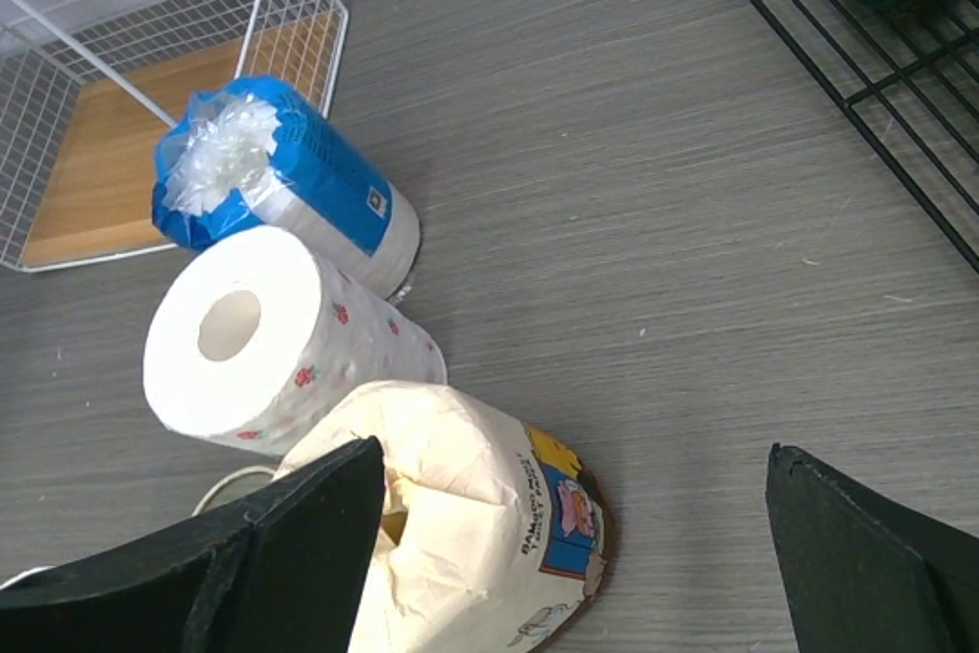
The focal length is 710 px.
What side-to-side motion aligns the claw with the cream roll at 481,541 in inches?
left by 1.4
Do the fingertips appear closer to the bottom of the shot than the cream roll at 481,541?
no
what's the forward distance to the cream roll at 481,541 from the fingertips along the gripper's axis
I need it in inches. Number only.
1.5
